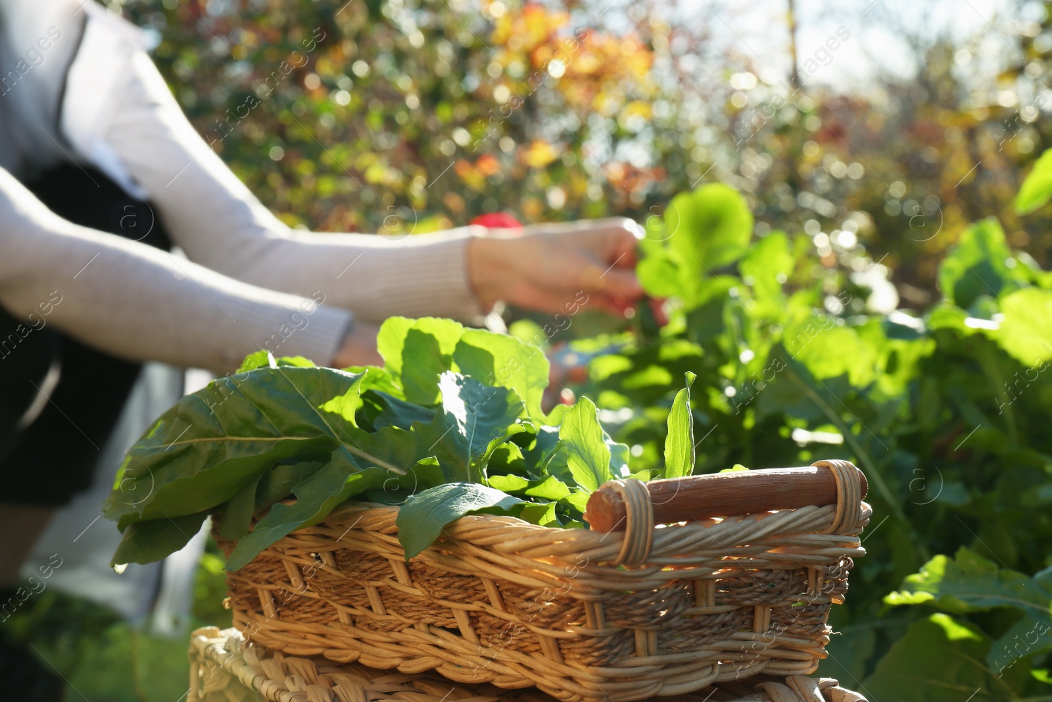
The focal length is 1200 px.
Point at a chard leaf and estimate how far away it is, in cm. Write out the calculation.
Pixel: (239, 441)
Endpoints: (104, 506), (357, 395)
Apparent span = sqrt((357 - 104)^2 + (506 - 395)^2) = 276 px
Physical span: about 17.5 cm
Depth = focal length * physical span / apparent span = 1200 * 17.5 / 276 = 76.1 cm
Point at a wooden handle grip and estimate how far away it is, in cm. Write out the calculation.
Pixel: (722, 496)
Endpoints: (585, 510), (865, 479)
Apparent span = sqrt((865 - 585)^2 + (510 - 479)^2) = 282 px
Physical span: about 15.6 cm
Depth = focal length * physical span / apparent span = 1200 * 15.6 / 282 = 66.4 cm
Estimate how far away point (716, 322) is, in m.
1.08
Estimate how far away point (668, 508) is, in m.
0.65
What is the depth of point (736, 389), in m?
1.04
